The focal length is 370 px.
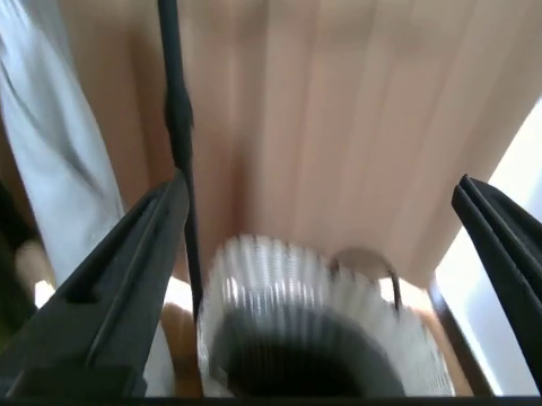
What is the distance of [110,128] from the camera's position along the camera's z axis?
0.710 metres

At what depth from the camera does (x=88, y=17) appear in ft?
1.893

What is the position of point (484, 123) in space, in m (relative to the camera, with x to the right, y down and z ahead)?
(0.475, -0.177, 0.782)

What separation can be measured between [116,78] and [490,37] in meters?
0.688

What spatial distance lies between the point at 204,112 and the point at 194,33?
149mm

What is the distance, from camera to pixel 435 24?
0.659 metres

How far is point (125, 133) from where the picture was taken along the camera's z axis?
0.724 meters

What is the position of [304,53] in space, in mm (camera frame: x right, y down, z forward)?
(62, -271, 666)

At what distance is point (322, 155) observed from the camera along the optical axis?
0.837 metres

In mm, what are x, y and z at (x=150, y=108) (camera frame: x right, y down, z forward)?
(-220, -174, 698)

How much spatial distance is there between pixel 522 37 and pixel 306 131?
450 millimetres

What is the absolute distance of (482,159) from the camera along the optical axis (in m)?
0.848

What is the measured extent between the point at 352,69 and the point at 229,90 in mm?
239

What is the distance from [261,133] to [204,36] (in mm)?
221

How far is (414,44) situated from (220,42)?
36.5cm

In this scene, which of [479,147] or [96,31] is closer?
[96,31]

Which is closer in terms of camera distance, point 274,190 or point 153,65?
point 153,65

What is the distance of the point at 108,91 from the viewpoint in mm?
663

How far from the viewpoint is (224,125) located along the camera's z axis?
0.744 metres

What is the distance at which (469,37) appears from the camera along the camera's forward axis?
0.675m

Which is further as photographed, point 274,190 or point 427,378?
point 274,190
